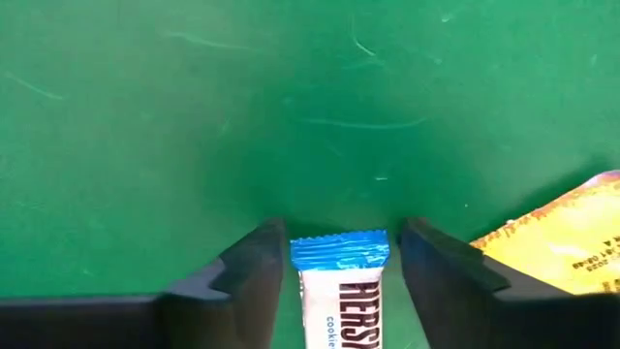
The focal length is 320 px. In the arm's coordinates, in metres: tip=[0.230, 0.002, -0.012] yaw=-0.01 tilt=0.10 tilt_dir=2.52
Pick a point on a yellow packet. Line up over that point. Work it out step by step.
Yellow packet: at (562, 237)
Where the gripper would land: (344, 228)
Gap right in the image ≈ 0.066 m
Gap up in the image ≈ 0.004 m
Image right, in the arm's axes = (cos(yaw), sin(yaw)) = (cos(-0.01), sin(-0.01)) = (1.000, -0.010)
Image up, in the arm's axes = (-sin(yaw), cos(yaw)) = (0.010, 1.000)
Move = gap right * image right + gap up * image up = 0.066 * (1.000, -0.010) + 0.004 * (0.010, 1.000) = (0.066, 0.003) m
Goal = tip + move = (0.230, 0.002) + (0.066, 0.003) = (0.296, 0.005) m
Length of the move = sqrt(0.066^2 + 0.003^2) = 0.066 m
Lined up already (within 0.02 m)? 0.066 >= 0.02, so no
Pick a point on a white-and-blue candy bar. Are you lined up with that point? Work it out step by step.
White-and-blue candy bar: at (339, 291)
Where the gripper would land: (344, 228)
Gap right in the image ≈ -0.002 m
Gap up in the image ≈ -0.013 m
Image right, in the arm's axes = (cos(yaw), sin(yaw)) = (cos(-0.01), sin(-0.01)) = (1.000, -0.010)
Image up, in the arm's axes = (-sin(yaw), cos(yaw)) = (0.010, 1.000)
Move = gap right * image right + gap up * image up = -0.002 * (1.000, -0.010) + (-0.013) * (0.010, 1.000) = (-0.002, -0.013) m
Goal = tip + move = (0.230, 0.002) + (-0.002, -0.013) = (0.228, -0.011) m
Length of the move = sqrt((-0.002)^2 + (-0.013)^2) = 0.013 m
Lined up (within 0.02 m)? 0.013 < 0.02, so yes
